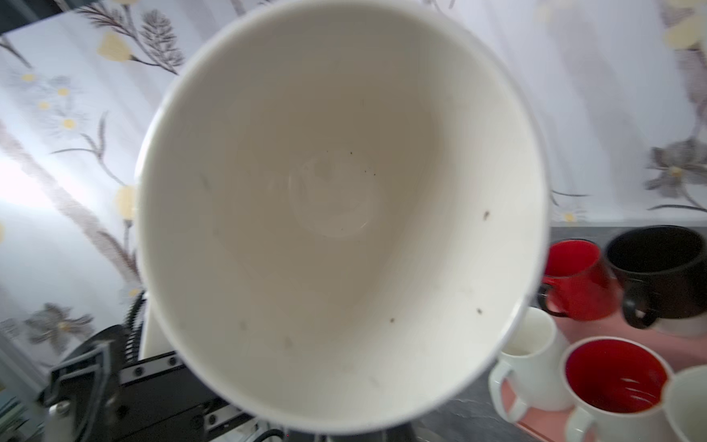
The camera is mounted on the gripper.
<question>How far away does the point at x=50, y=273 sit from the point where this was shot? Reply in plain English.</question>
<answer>That's 54.0 centimeters.</answer>
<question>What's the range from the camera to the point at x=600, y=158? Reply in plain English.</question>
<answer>Depth: 53.3 centimeters.</answer>
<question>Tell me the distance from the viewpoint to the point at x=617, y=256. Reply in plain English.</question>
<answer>It's roughly 36.7 centimeters from the lens.</answer>
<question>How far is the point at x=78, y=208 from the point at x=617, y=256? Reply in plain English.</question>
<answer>That's roughly 94.5 centimeters.</answer>
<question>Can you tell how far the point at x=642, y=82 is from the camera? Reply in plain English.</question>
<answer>The camera is 43.4 centimeters from the point at x=642, y=82.</answer>
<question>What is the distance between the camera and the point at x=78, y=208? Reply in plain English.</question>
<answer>That's 55.8 centimeters.</answer>
